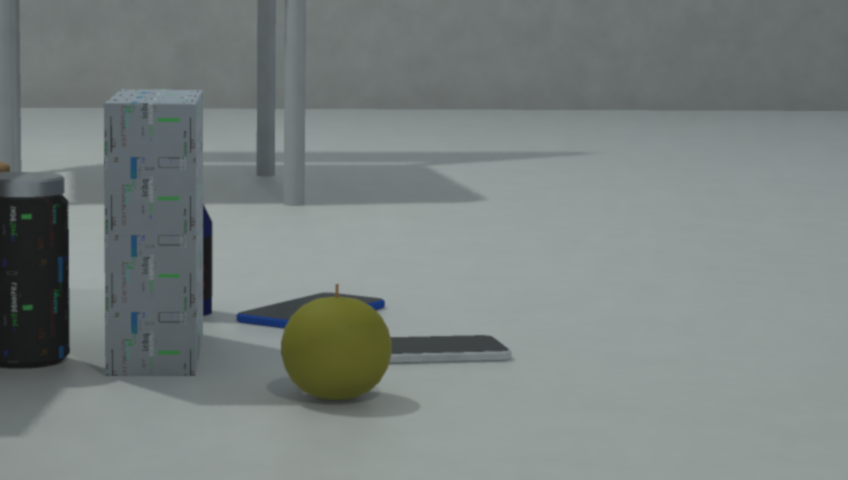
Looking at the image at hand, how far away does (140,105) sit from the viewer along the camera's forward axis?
4.805ft

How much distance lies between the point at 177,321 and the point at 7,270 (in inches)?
5.41

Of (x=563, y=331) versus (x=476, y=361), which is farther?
(x=563, y=331)

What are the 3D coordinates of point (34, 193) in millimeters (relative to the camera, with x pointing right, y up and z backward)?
(-299, 36, -1496)

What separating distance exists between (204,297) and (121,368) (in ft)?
0.894

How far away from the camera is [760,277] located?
204.0 centimetres

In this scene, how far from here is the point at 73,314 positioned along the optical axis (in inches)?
69.12

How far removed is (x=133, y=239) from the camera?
1478mm

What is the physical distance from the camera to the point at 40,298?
1.506 metres

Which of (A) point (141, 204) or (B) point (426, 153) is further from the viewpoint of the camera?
(B) point (426, 153)

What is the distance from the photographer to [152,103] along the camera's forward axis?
4.809 feet

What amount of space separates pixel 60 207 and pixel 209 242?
0.262 metres

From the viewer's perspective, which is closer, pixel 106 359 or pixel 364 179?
pixel 106 359

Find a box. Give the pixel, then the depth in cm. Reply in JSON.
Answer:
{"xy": [153, 232], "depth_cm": 147.8}

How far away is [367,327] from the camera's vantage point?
1.395 meters

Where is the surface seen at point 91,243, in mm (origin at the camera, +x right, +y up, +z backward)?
(-377, -4, -2213)

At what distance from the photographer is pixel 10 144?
252.7 centimetres

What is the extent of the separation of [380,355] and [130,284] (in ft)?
0.703
